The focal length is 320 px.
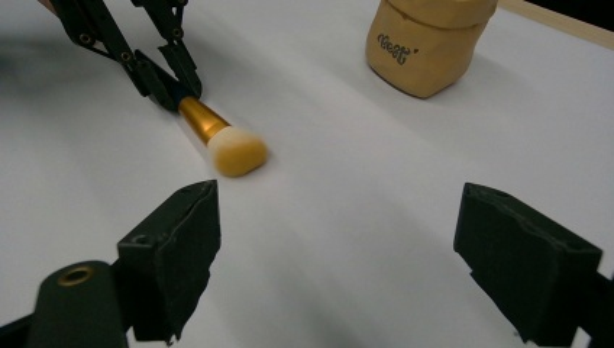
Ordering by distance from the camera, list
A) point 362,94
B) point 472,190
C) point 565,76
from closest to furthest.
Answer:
1. point 472,190
2. point 362,94
3. point 565,76

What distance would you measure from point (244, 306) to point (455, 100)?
21.6cm

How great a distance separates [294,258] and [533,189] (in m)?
0.157

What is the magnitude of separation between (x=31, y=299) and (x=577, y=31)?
547 millimetres

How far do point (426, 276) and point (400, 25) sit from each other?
0.550ft

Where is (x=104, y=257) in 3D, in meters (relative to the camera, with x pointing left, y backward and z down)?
(0.108, -0.168, 0.045)

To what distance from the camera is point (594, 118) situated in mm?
240

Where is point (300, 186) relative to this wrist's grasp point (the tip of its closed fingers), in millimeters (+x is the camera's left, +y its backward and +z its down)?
(13, -84, 1)

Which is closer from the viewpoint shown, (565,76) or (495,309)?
(495,309)

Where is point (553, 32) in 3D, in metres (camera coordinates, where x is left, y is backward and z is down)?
(-0.252, -0.318, -0.143)

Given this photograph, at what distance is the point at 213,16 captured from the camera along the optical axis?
327 mm

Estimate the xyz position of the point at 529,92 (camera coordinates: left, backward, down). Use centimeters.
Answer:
(-18.4, -25.8, -6.7)

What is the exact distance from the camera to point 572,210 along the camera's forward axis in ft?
0.618

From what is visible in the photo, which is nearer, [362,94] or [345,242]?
[345,242]

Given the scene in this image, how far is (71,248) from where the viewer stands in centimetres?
17.2

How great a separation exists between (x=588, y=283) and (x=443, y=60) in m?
0.194

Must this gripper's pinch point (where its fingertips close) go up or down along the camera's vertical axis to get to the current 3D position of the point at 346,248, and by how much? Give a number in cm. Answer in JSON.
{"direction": "down", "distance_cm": 3.4}

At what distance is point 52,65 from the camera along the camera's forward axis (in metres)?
0.276

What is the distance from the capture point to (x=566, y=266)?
63mm

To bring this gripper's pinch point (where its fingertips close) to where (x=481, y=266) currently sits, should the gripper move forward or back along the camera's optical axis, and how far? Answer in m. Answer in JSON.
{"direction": "back", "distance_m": 0.025}

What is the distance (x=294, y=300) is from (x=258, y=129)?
0.398 feet

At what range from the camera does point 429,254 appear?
0.559 ft

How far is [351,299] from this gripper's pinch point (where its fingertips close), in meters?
0.072

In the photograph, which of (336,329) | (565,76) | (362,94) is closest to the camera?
(336,329)

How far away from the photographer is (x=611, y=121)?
23.8 centimetres

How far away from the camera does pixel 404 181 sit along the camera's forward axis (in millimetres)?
200
